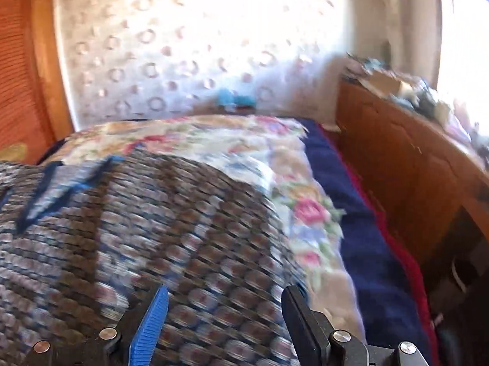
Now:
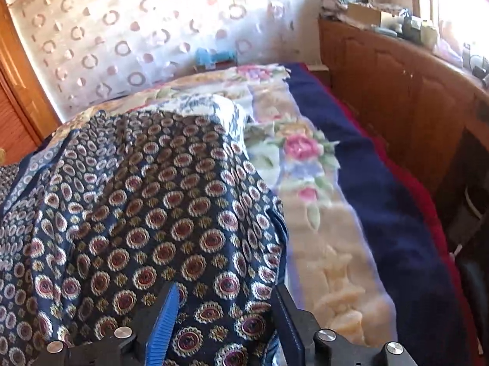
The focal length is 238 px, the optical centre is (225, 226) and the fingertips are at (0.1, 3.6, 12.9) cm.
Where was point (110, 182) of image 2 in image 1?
[166, 234]
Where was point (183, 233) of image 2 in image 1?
[247, 303]
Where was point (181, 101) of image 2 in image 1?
[224, 157]
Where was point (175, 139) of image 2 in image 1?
[227, 203]
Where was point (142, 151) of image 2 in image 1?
[195, 208]
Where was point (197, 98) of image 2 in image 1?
[241, 161]
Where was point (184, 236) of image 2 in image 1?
[249, 306]
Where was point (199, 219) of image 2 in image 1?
[258, 290]
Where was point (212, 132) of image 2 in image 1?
[261, 205]
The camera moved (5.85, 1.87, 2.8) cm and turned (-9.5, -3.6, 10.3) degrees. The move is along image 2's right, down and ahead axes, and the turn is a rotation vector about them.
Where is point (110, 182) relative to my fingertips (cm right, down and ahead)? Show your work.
In image 1: (166, 234)
Lens distortion: too large to triangulate
Estimated depth ≈ 19.2 cm
Right of the camera ≈ -10.3 cm
Down from the camera ≈ -3.9 cm
From the fingertips = (right, down, depth) − fingertips = (-10.3, -3.9, 19.2) − (0.1, 3.6, 12.9) = (-10.4, -7.5, 6.3) cm
Between the fingers? no
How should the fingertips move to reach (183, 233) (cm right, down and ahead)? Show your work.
In image 1: (247, 303)
Lens distortion: small
Without the rotation = (247, 303) rotated by (9.5, 3.6, -10.3) degrees = (271, 256)
Disparity in x = 271 − 183 = 88 px
Pixels from centre = 271 − 225 = 46 px
Depth = (focal length × move right − pixels from centre × move ahead) ÷ disparity = (238 × 5.85 − 46 × 2.8) ÷ 88 = (1392.3 − 128.8) ÷ 88 = 1263.5 ÷ 88 = 14.4 cm
Right of the camera = (x − centre x) × depth ÷ focal length = (183 − 225) × 14.4 ÷ 238 = -2.5 cm
Down from the camera = (y − centre y) × depth ÷ focal length = (233 − 226) × 14.4 ÷ 238 = 0.4 cm
From the fingertips = (right, down, depth) − fingertips = (-2.5, 0.4, 14.4) − (0.1, 3.6, 12.9) = (-2.6, -3.2, 1.5) cm
Between the fingers? no
